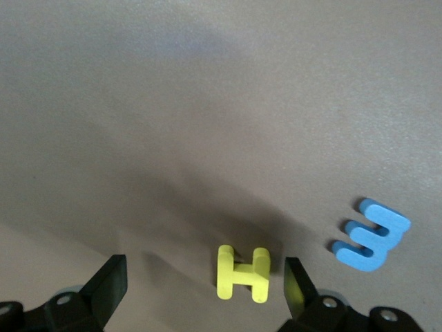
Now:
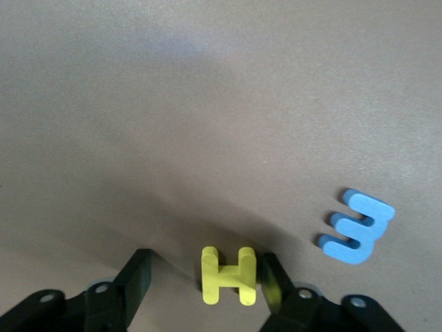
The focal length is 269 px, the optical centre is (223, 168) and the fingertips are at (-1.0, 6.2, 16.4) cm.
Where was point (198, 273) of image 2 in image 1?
[214, 270]
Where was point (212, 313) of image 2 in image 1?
[225, 308]
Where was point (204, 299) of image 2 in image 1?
[218, 293]
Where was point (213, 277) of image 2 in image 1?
[227, 274]
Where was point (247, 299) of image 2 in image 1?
[259, 296]
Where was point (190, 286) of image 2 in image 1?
[205, 280]
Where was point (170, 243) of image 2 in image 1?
[184, 234]
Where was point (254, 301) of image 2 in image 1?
[266, 299]
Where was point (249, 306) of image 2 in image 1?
[261, 304]
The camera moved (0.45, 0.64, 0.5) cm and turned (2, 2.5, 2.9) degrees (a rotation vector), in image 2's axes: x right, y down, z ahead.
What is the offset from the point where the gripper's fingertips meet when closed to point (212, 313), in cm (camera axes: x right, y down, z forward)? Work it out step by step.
Same point in image 1: (225, 308)
Lens distortion: small
Corrected for the turn = (225, 308) rotated by (-2, -2.5, -2.9) degrees = (221, 320)
Disparity in x = 221 − 212 = 9 px, too small to triangulate
Estimated depth ≈ 15.7 cm
Right of the camera = (x − centre x) × depth ÷ focal length = (212 − 223) × 15.7 ÷ 269 = -0.6 cm
Down from the camera = (y − centre y) × depth ÷ focal length = (313 − 168) × 15.7 ÷ 269 = 8.5 cm
Offset = (right, down, depth) − fingertips = (-0.6, 8.5, 15.7) − (-1.0, 6.2, 16.4) = (0.4, 2.3, -0.7) cm
Is that point where the fingertips would close? no
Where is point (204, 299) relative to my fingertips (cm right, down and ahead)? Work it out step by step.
Same point in image 1: (218, 293)
Lens distortion: small
Corrected for the turn = (218, 293) rotated by (-2, -2.5, -2.9) degrees = (213, 305)
Disparity in x = 213 − 204 = 9 px, too small to triangulate
Estimated depth ≈ 14.5 cm
Right of the camera = (x − centre x) × depth ÷ focal length = (204 − 223) × 14.5 ÷ 269 = -1.0 cm
Down from the camera = (y − centre y) × depth ÷ focal length = (299 − 168) × 14.5 ÷ 269 = 7.1 cm
Offset = (right, down, depth) − fingertips = (-1.0, 7.1, 14.5) − (-1.0, 6.2, 16.4) = (0.0, 0.9, -1.9) cm
Is that point where the fingertips would close? yes
